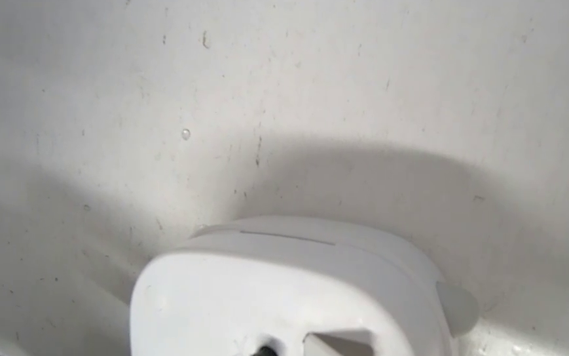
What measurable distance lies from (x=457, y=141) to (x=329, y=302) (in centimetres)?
5.3

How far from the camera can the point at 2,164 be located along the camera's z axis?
0.212m

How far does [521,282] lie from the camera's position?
0.110 meters

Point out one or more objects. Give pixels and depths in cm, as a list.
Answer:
- counter (355, 17): 12.5 cm

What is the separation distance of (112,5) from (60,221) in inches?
3.42

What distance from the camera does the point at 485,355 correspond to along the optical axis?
117mm

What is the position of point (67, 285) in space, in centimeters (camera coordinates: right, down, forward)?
(-9.4, 4.6, 20.2)

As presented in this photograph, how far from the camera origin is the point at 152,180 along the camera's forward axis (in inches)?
6.64

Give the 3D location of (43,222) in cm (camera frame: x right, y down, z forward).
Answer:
(-10.3, 2.0, 20.3)

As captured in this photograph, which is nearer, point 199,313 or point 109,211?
point 199,313

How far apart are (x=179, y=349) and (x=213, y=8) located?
0.320 ft

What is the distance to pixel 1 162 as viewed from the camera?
0.212m

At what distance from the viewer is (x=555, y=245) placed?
10.5cm

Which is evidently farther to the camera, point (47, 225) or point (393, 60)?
point (47, 225)

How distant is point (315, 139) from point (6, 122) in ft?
0.483

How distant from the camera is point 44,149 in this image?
0.643 ft

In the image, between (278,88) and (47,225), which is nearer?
(278,88)

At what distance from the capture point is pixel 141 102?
0.547 feet
